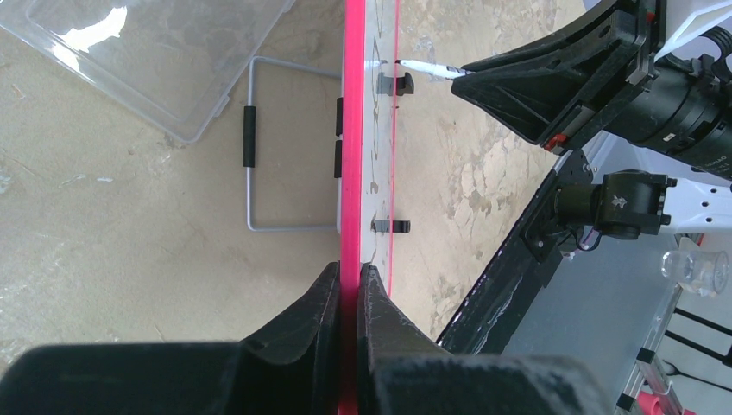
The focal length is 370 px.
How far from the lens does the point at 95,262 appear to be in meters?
0.272

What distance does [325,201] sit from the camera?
37.1 centimetres

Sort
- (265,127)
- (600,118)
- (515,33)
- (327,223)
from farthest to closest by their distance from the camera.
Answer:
(515,33) → (327,223) → (265,127) → (600,118)

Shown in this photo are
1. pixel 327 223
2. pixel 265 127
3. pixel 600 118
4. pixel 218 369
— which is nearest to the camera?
pixel 218 369

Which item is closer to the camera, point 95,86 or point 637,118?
point 637,118

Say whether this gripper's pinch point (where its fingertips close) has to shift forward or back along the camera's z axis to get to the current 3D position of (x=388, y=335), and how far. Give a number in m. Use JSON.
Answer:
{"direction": "back", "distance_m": 0.066}

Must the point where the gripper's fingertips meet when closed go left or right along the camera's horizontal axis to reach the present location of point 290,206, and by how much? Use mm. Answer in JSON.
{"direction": "left", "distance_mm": 69}

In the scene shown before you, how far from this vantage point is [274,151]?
33.9 centimetres

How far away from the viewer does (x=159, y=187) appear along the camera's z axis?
0.291m

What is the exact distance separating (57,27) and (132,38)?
0.043 m

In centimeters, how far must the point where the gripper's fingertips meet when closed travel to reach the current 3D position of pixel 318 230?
22.5

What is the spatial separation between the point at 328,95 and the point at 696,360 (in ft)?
3.770

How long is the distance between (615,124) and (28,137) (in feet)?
1.304

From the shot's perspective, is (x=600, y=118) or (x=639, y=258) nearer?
(x=600, y=118)

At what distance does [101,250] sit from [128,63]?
5.54 inches

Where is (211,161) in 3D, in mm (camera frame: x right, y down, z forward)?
(-135, -42, 311)

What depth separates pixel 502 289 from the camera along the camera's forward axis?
1.734 ft

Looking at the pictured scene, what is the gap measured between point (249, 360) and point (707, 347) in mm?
1287

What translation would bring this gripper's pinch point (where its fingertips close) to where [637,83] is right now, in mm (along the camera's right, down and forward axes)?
(157, -95, 57)

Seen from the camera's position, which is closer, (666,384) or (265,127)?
(265,127)

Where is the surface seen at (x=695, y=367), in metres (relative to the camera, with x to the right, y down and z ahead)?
(0.822, 0.396, 0.932)

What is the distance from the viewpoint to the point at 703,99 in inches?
8.92

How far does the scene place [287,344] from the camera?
0.075 meters

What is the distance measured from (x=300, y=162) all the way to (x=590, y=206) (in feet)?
1.365

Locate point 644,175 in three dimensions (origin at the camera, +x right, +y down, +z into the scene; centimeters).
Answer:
(34.4, -4.4, 46.4)

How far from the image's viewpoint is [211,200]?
0.313 metres

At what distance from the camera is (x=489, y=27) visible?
1.598ft
